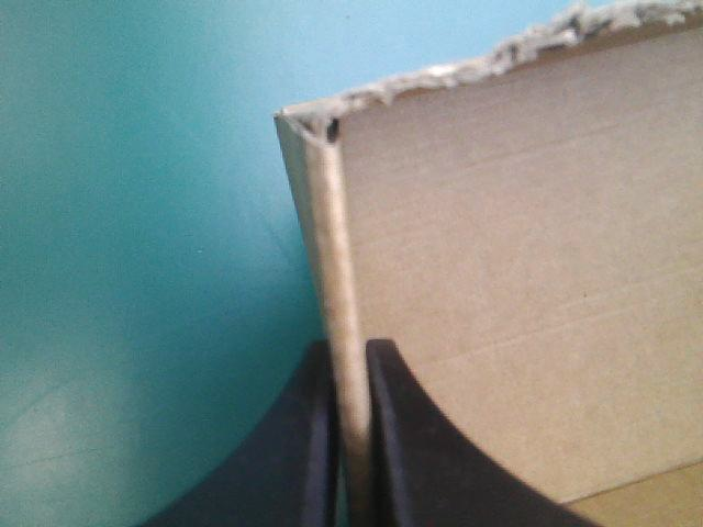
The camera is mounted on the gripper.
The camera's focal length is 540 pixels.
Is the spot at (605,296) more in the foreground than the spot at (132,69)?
yep
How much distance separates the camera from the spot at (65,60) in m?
~0.285 m
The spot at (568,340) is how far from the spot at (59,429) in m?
~0.239 m
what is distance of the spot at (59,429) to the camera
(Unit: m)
~0.268 m
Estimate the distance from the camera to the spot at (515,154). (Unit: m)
~0.188 m
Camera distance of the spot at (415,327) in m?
~0.195 m
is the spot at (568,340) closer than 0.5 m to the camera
yep
